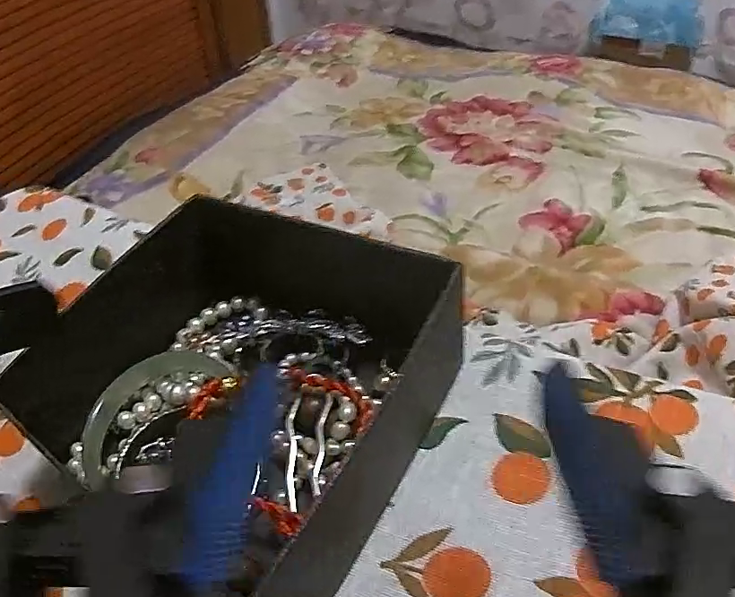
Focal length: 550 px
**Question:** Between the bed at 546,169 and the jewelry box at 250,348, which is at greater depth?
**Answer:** the bed

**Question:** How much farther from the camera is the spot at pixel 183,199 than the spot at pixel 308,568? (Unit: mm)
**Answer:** roughly 669 mm

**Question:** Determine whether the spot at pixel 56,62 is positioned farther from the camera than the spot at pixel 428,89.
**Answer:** no

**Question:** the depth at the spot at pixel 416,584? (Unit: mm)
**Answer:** roughly 163 mm

